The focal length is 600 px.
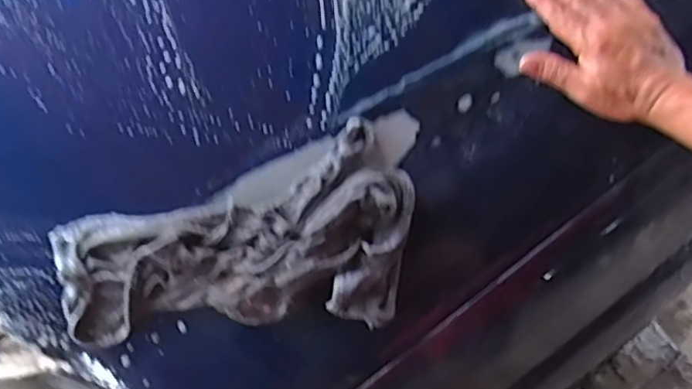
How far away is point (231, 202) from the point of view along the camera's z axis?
572mm

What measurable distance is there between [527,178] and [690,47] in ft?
0.723

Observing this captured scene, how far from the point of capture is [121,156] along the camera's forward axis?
59.9 cm

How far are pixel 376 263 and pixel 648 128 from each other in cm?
28.6

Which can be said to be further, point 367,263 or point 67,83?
point 67,83

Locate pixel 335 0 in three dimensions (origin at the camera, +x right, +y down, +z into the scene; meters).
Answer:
(-0.011, -0.198, 0.614)

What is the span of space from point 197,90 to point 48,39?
0.174m

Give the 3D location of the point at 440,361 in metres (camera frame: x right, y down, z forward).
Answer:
(0.095, 0.169, 0.605)

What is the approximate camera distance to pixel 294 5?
24.16 inches

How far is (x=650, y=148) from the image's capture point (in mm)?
574

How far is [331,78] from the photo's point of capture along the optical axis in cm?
59.7

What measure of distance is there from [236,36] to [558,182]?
35.4 centimetres

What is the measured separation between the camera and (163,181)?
0.589 m

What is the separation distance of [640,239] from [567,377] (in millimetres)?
295

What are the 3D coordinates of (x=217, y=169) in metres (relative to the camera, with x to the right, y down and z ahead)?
(-0.125, -0.024, 0.586)

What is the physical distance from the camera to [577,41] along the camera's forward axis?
1.855ft

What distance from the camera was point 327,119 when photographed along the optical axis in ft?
1.935

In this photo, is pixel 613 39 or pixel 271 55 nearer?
pixel 613 39

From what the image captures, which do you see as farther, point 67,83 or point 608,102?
point 67,83

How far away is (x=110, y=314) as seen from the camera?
0.593 meters

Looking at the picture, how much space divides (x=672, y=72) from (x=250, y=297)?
0.435 metres
